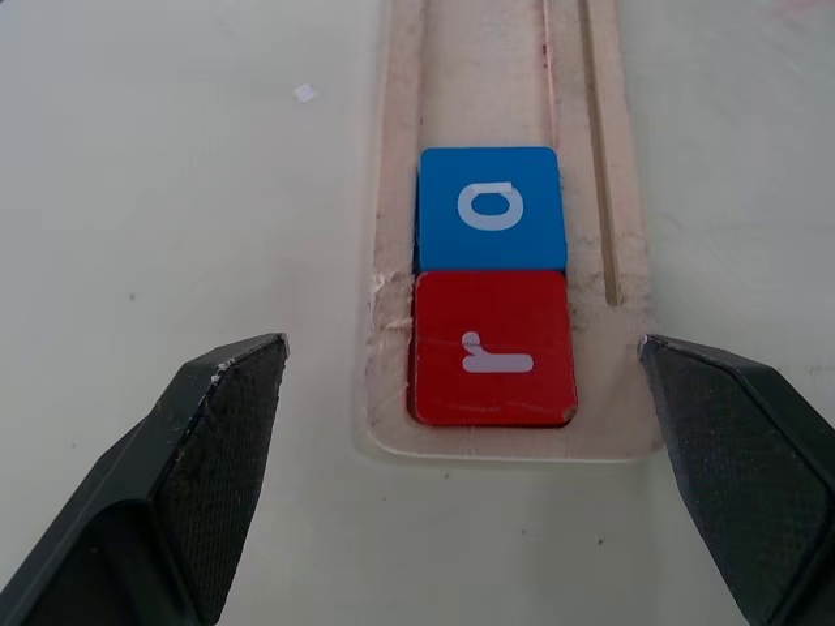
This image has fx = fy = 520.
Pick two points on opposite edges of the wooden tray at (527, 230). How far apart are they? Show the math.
Physical span: about 6.1 cm
Edge pixels: (375, 230), (643, 230)
Span in the image = 643 - 375 = 268 px
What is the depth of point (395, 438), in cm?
10.1
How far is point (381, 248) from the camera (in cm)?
11.6
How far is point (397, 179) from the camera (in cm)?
12.3
